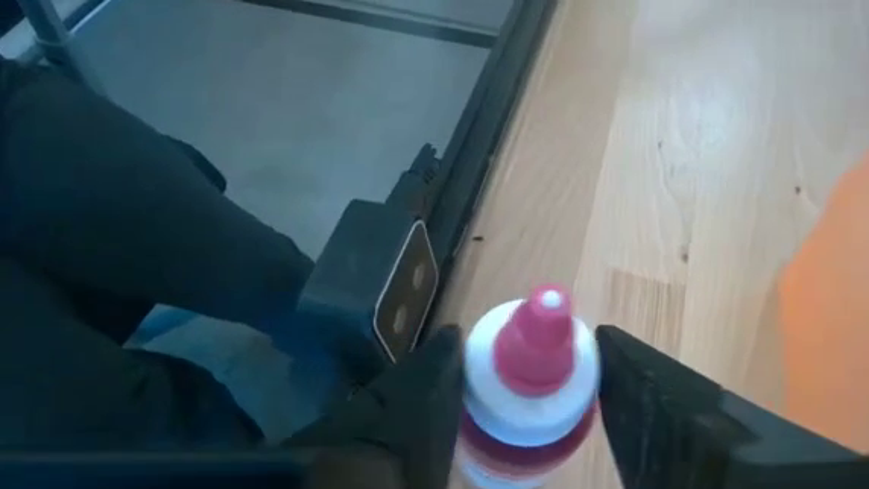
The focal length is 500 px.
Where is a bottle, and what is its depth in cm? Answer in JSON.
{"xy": [532, 365], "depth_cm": 8.6}
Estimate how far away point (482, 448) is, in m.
0.102
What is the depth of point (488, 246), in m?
0.224
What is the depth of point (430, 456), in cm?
7.0
